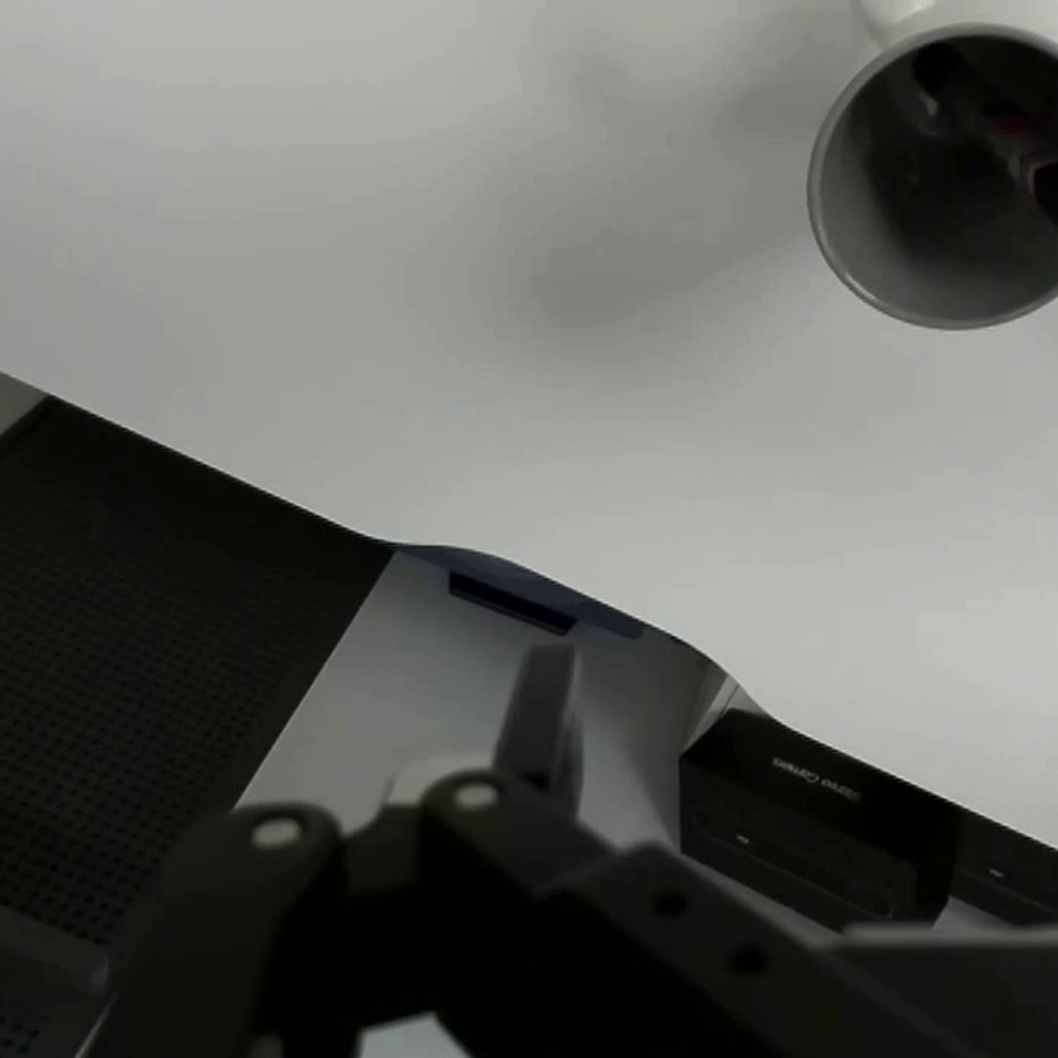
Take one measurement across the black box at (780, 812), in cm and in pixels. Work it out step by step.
Actual size ≈ 22.1 cm
Edge pixels: (680, 765), (949, 893)
Size in the image = √((949 − 680)² + (893 − 765)²) = 298 px
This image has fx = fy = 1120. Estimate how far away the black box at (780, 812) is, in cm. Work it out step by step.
Depth = focal length × actual size / size in the image = 1120 × 22.1 / 298 = 83.1 cm
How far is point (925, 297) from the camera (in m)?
0.335
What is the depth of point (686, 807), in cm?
90.6
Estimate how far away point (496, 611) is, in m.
1.027
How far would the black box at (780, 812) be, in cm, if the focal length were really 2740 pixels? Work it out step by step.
Depth = focal length × actual size / size in the image = 2740 × 22.1 / 298 = 203.2 cm
